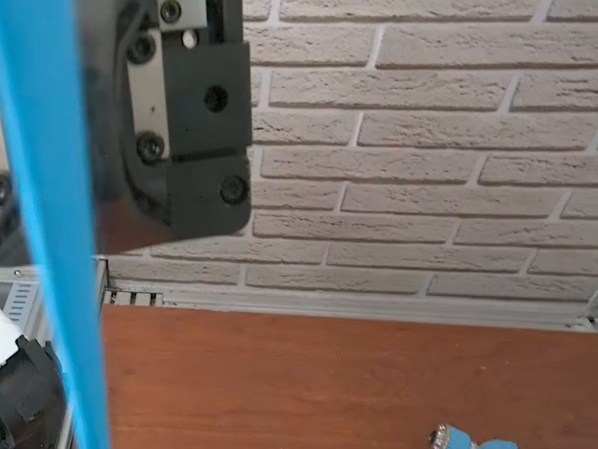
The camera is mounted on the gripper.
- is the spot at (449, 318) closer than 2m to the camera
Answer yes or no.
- Yes.
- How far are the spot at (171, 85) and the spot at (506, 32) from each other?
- Approximately 59.4cm.
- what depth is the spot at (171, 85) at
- Approximately 13.5cm.
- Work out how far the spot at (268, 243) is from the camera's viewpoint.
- Approximately 77.6cm.
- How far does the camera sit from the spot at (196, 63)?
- Approximately 13.8cm.
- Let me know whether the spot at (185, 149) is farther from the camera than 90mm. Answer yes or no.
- Yes.
